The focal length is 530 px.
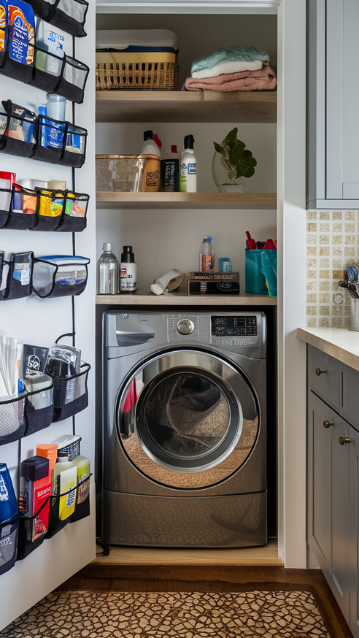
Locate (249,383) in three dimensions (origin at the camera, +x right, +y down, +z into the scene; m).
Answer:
(0.28, 0.25, 2.18)

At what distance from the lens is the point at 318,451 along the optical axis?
1.99 m

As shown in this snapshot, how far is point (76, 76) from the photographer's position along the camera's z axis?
5.71 feet

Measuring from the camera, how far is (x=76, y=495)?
1862 millimetres

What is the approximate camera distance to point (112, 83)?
2146 millimetres

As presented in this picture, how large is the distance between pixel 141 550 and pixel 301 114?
1.85 m

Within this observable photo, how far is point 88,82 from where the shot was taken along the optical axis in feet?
6.13

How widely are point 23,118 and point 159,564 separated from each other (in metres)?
1.72

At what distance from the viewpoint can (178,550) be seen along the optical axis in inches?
89.7

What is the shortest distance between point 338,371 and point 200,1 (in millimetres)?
1471

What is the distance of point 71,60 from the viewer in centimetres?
167

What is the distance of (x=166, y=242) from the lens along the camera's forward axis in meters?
2.62

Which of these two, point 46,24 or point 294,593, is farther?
point 294,593

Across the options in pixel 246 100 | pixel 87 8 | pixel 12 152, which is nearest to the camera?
pixel 12 152

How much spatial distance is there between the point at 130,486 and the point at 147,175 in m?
1.28

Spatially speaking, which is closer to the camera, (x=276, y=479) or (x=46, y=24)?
(x=46, y=24)

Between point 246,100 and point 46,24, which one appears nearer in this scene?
point 46,24

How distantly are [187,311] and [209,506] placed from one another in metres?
0.79

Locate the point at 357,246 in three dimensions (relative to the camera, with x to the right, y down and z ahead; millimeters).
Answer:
(718, -299, 2190)

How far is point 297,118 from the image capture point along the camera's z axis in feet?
6.61

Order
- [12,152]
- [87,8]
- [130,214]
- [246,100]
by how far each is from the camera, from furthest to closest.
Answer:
[130,214] → [246,100] → [87,8] → [12,152]

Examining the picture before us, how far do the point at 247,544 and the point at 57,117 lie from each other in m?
1.81

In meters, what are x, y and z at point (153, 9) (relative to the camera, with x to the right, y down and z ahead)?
(-0.10, -1.23, 2.01)
